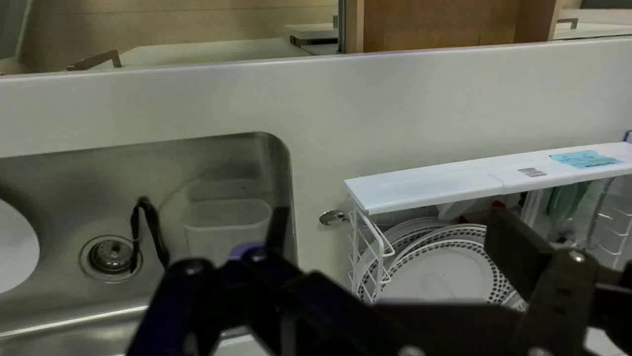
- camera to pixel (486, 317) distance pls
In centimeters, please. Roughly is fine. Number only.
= 9
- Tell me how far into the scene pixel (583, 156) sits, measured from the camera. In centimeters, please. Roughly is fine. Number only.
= 64
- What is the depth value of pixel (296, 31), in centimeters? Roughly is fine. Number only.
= 103
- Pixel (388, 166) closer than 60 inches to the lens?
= yep
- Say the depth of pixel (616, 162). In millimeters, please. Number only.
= 607
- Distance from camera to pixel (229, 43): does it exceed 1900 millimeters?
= nope
